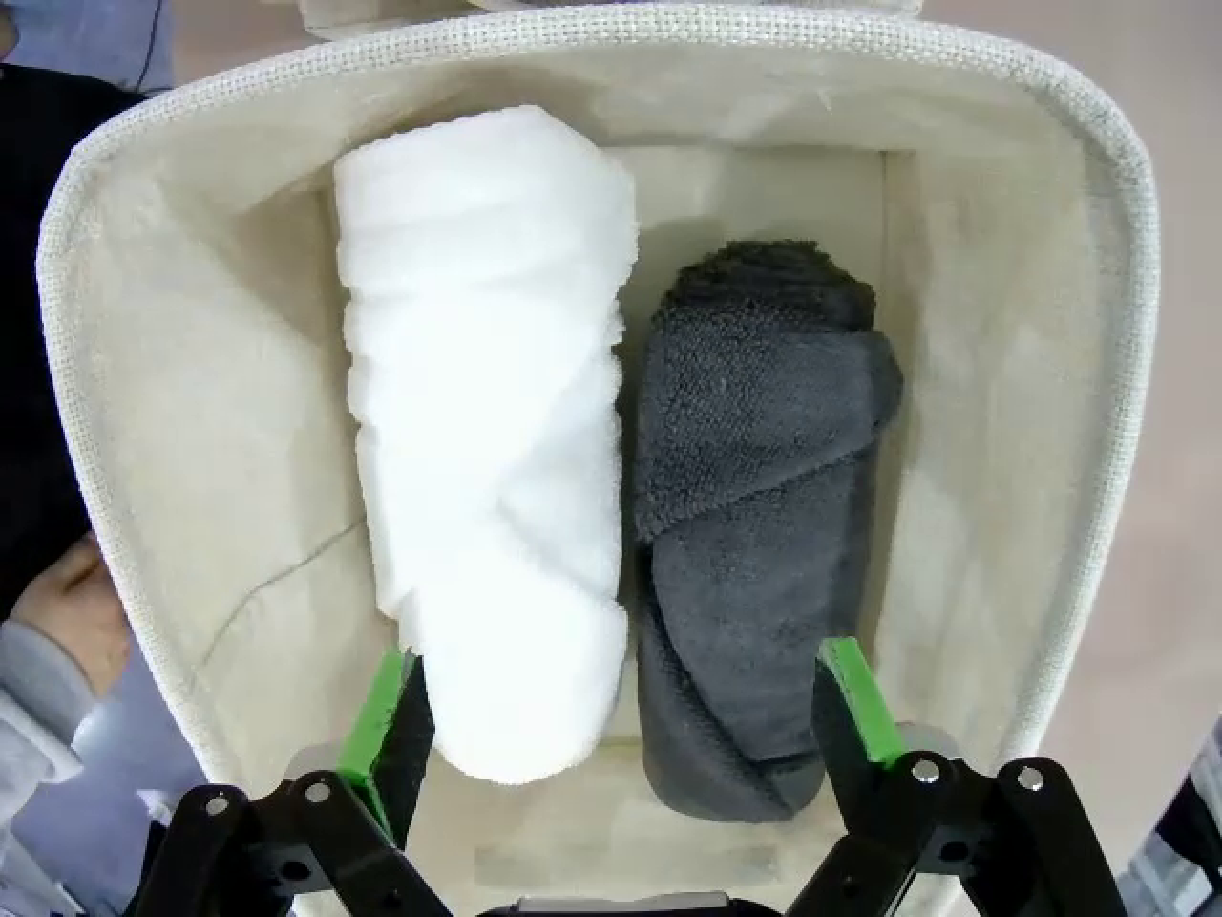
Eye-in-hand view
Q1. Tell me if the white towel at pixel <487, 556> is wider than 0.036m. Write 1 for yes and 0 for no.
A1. 1

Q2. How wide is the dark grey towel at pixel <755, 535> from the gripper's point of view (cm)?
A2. 7.5cm

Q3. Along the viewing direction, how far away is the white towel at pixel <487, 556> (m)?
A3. 0.190m

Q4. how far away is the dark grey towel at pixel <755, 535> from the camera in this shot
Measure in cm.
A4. 19.8cm

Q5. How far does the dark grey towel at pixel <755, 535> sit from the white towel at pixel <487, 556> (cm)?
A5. 7.7cm

